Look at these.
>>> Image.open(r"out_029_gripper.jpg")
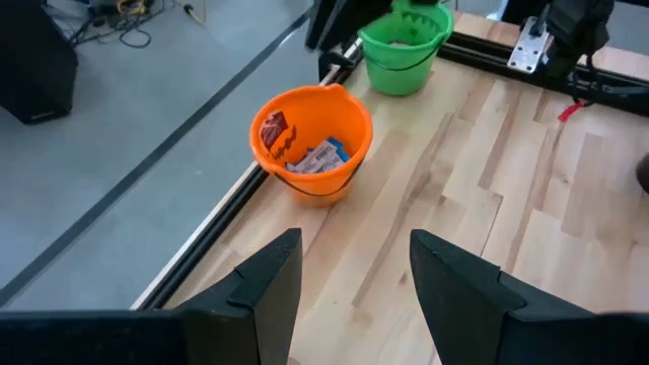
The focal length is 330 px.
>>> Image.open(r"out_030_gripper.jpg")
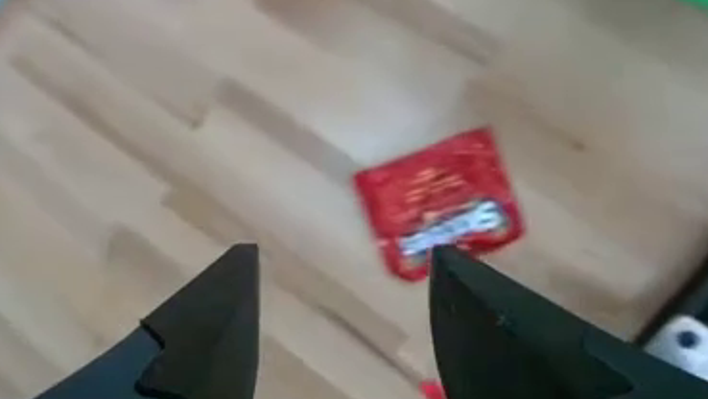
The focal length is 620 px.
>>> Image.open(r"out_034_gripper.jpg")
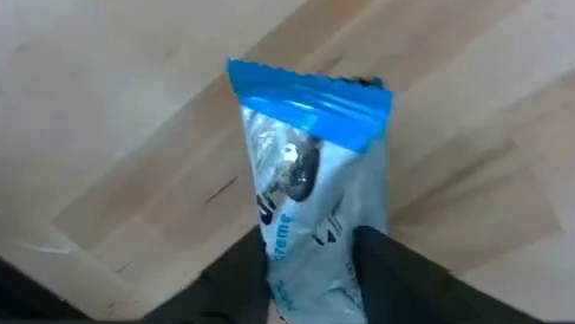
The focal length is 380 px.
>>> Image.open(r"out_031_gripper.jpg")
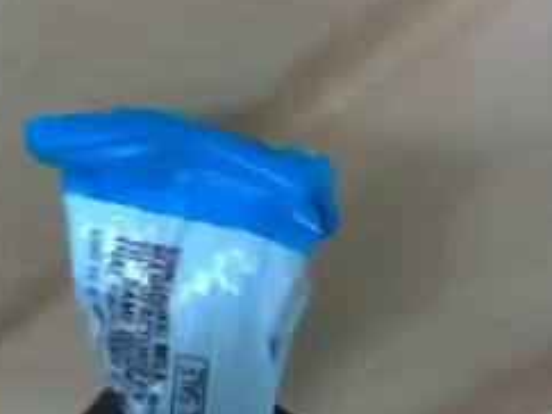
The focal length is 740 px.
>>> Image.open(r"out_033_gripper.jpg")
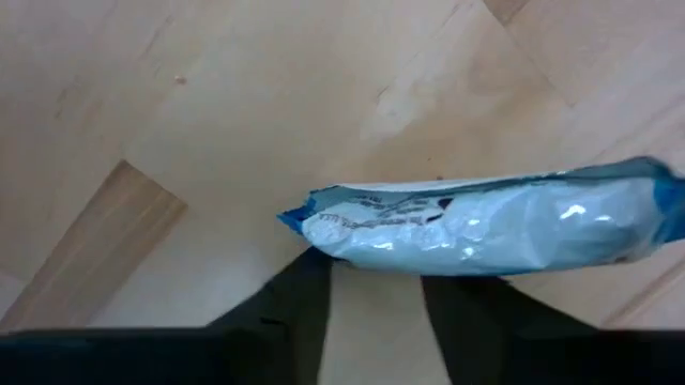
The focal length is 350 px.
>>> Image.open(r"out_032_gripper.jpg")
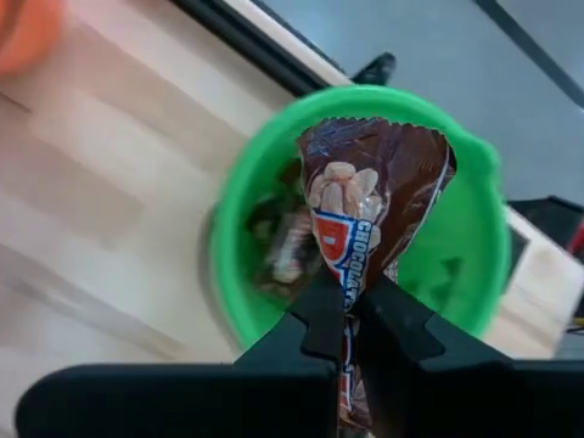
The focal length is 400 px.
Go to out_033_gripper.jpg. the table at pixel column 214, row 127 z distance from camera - 9.6 centimetres
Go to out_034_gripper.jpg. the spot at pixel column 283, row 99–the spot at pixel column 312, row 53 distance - 1.9 centimetres
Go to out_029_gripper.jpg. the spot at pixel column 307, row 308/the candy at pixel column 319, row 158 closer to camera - the spot at pixel column 307, row 308
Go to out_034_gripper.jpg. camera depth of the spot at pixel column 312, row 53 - 8.9 centimetres
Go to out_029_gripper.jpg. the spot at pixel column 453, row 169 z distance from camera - 55.6 centimetres
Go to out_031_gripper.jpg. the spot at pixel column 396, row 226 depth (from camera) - 9.8 centimetres
